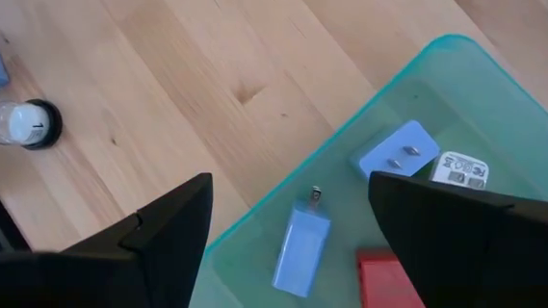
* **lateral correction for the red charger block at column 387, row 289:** right
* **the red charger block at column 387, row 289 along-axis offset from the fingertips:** 3 inches
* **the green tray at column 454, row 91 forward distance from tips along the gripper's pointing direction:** 6 inches
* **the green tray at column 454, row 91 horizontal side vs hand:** right
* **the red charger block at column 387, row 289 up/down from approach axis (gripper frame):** down 5 inches
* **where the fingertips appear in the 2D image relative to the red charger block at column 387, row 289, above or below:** above
